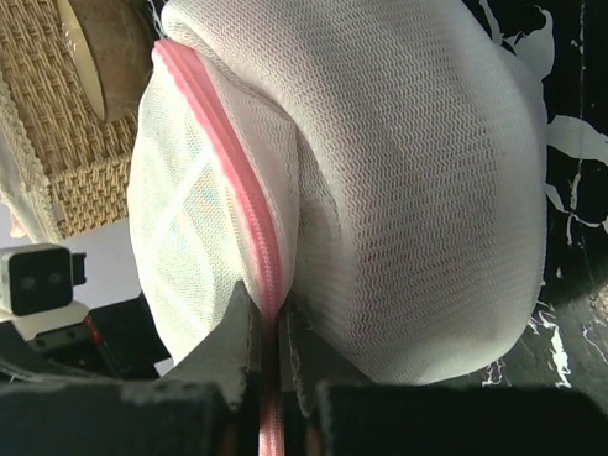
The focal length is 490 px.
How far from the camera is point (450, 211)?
12.4 centimetres

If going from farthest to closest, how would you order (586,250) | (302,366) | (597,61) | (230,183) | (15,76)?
(15,76), (586,250), (597,61), (230,183), (302,366)

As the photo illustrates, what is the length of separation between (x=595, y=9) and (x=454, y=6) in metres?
0.035

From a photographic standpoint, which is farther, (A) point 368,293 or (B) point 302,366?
(A) point 368,293

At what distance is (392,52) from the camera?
122 mm

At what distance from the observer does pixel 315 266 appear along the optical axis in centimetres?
12.2

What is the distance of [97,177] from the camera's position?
0.551 meters

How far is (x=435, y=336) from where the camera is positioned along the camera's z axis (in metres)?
0.134

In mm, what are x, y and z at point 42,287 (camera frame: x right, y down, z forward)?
(-166, 38, 297)

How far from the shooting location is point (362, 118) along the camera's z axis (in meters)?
0.116

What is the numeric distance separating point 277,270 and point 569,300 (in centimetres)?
11.1

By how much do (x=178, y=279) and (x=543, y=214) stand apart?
113 mm

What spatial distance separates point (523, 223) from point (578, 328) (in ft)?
0.194

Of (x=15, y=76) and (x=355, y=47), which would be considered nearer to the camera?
(x=355, y=47)

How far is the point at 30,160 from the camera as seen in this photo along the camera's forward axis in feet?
1.595

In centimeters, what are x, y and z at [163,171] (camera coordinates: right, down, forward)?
(-4.4, -1.8, 15.1)

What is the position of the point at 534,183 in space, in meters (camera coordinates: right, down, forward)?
(0.062, -0.012, 0.134)

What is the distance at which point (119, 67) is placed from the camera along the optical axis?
42.1 centimetres

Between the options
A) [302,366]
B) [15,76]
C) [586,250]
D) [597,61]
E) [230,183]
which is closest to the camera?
[302,366]

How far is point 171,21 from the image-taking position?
0.127 meters

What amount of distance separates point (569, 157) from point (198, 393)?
14.8 centimetres

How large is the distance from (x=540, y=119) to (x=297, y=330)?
0.305 ft
